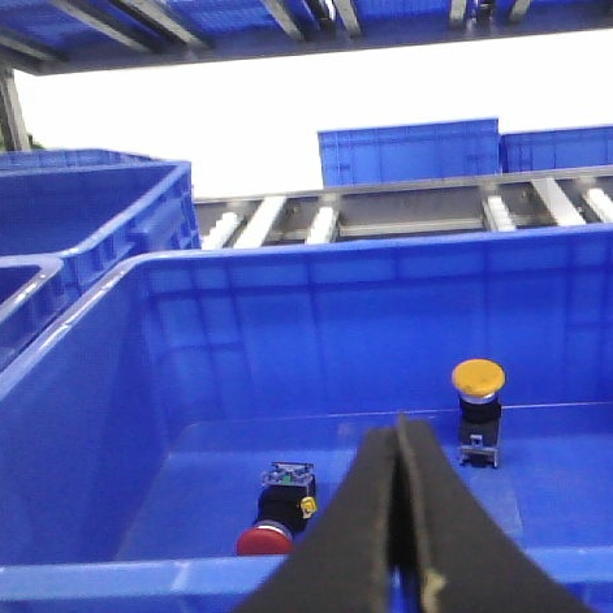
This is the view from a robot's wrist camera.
Does the yellow button near (476, 378) surpass 1.8 centimetres in width? Answer yes or no. -> Yes
how far apart the blue crate near (457, 149) and the yellow button near (476, 378)
(Unit: cm) Number only. -> 112.2
